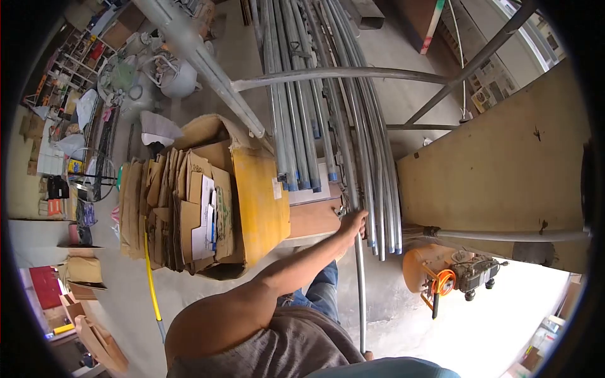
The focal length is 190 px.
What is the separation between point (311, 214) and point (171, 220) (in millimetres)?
825

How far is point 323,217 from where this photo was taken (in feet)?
3.695

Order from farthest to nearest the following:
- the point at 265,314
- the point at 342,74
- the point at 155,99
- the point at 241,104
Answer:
the point at 155,99
the point at 241,104
the point at 342,74
the point at 265,314

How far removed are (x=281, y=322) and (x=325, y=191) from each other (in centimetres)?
93.3

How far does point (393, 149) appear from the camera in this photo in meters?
1.265

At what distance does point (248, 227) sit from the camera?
0.746 meters

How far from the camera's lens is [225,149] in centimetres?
80.7

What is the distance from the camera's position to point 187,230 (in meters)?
0.407

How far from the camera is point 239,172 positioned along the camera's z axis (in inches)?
29.06

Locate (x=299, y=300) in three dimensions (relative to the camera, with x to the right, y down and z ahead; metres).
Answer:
(-0.010, 0.407, 0.614)

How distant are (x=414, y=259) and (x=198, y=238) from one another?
3.805ft

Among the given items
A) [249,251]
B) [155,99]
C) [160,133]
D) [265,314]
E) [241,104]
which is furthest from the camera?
[155,99]

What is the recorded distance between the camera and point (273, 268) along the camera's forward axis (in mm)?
396

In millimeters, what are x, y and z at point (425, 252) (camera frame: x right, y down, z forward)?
(807, 419, 1024)

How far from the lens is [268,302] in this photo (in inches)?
11.37

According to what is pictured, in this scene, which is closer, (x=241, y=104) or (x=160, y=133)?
(x=241, y=104)

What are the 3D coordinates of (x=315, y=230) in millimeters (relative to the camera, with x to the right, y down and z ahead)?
(83, 254, 1133)

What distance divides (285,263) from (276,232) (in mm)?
539

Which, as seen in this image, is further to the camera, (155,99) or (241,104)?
(155,99)

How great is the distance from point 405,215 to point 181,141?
128.2 centimetres

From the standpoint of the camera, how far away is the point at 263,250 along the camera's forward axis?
829mm

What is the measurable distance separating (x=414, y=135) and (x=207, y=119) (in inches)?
54.08

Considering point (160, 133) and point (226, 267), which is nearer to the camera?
point (160, 133)
